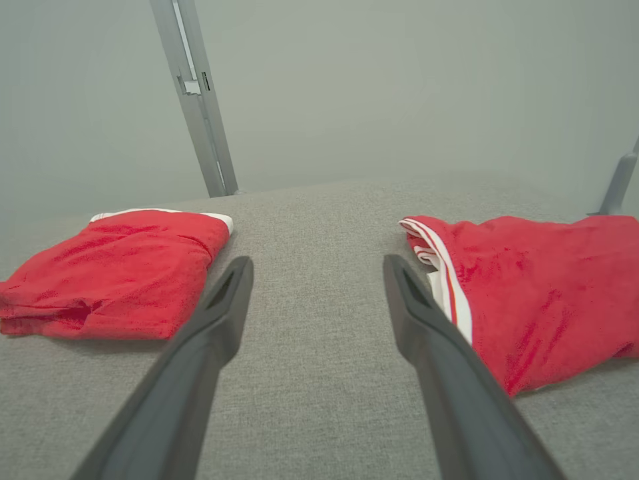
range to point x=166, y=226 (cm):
29.5
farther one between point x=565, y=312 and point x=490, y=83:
point x=490, y=83
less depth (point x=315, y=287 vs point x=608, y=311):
point x=608, y=311
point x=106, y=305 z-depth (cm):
21.7
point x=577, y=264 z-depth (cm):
23.4
